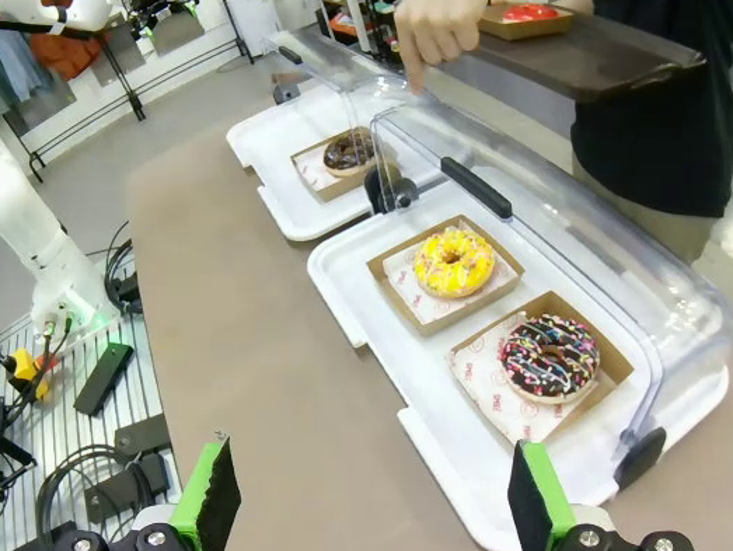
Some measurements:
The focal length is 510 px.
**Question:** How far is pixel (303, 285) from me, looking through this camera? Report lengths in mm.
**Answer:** 660 millimetres

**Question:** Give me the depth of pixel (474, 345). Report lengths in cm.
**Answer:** 50.2 centimetres

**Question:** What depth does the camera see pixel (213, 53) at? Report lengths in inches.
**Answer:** 150.7 inches

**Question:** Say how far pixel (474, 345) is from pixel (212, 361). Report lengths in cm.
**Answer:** 32.2 centimetres

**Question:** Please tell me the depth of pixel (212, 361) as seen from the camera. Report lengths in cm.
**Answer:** 61.0 centimetres

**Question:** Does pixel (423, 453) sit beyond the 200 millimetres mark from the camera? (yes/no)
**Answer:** Yes

